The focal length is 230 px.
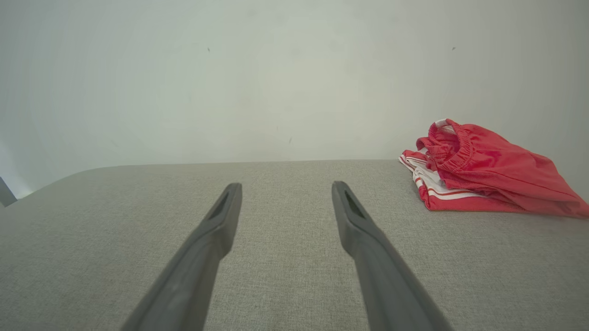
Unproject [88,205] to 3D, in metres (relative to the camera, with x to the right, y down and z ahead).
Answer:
(-0.317, 0.037, 0.339)

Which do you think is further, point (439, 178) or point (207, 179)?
point (207, 179)

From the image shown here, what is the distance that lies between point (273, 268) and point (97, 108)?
31.21 inches

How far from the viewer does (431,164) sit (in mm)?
370

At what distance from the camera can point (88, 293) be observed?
0.213m

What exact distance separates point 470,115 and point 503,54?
0.141m

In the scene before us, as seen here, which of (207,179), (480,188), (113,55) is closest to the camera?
(480,188)

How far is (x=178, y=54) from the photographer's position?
0.587 metres

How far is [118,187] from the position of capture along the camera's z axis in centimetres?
38.5

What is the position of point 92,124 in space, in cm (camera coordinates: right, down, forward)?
(-63.7, -17.8, 69.9)

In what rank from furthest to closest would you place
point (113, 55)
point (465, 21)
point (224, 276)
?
point (113, 55) > point (465, 21) > point (224, 276)

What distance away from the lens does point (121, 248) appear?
25.9 cm

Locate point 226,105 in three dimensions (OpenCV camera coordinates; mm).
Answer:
(-190, -210, 630)

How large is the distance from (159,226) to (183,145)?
1.561ft

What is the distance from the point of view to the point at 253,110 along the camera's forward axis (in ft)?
2.058

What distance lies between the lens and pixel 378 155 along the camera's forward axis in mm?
636

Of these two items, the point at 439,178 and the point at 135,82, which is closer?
the point at 439,178

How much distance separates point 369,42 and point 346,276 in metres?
0.529

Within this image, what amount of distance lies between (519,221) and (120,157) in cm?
97.9

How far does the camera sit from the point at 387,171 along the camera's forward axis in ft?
1.343

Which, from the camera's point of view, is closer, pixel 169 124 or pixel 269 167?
pixel 269 167

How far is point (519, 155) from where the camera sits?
289 millimetres

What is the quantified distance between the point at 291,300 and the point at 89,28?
0.840 metres
